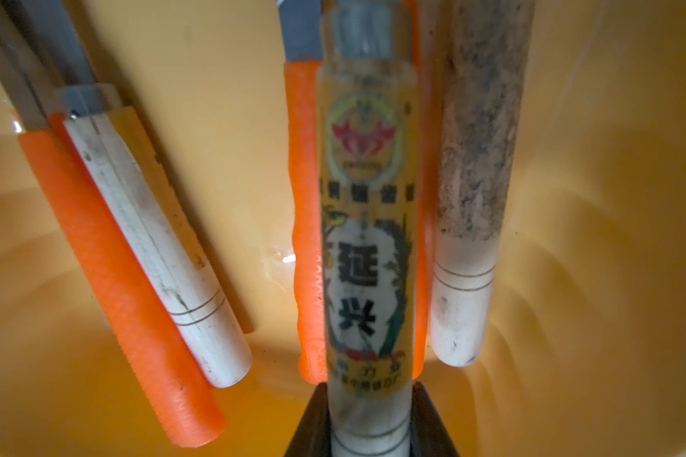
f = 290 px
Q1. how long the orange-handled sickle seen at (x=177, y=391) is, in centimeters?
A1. 14.1

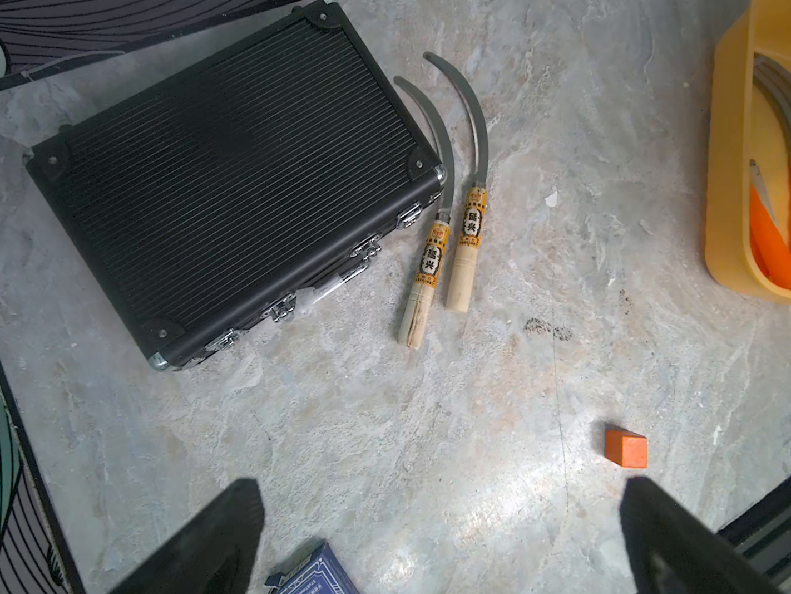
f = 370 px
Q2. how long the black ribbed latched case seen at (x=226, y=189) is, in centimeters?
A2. 29.2

